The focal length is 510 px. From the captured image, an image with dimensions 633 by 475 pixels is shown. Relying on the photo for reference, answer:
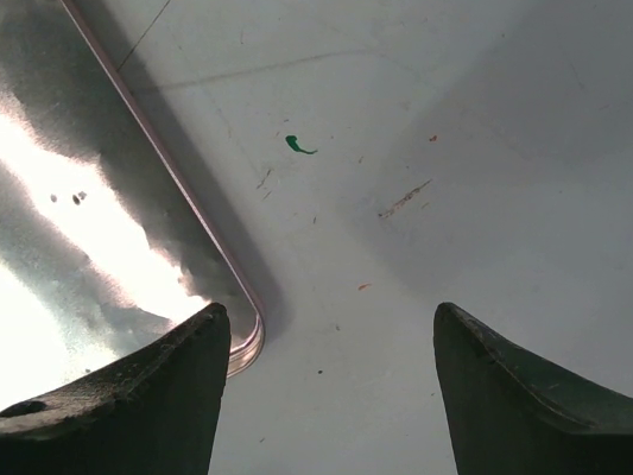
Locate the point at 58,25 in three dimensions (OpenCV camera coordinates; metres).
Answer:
(-0.095, -0.078, 0.191)

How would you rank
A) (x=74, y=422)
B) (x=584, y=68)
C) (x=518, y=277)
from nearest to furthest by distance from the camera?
(x=74, y=422) → (x=584, y=68) → (x=518, y=277)

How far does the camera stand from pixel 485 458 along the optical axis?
0.315 feet

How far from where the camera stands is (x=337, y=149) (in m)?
0.197

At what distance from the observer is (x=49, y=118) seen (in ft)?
0.660

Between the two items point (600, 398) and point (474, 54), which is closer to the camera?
point (600, 398)

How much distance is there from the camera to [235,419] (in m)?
0.234

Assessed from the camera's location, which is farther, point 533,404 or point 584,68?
point 584,68

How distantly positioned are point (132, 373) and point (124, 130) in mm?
133

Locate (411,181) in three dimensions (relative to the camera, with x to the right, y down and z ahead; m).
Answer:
(0.037, -0.022, 0.198)

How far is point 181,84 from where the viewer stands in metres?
0.195

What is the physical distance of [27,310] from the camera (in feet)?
0.739

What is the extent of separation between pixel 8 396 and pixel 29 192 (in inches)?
3.93

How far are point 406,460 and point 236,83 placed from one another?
0.594 feet

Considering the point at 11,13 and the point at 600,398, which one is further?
the point at 11,13

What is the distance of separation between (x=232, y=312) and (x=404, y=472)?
111 mm

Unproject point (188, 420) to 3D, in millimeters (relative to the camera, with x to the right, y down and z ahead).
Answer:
(-27, 38, 106)

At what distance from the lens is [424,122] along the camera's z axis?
19.2cm

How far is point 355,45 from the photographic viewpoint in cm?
18.6

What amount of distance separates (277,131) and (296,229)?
0.129ft

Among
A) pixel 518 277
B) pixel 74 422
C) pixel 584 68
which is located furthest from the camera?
pixel 518 277

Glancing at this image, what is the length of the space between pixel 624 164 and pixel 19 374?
0.272 meters

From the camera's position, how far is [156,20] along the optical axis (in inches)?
7.45
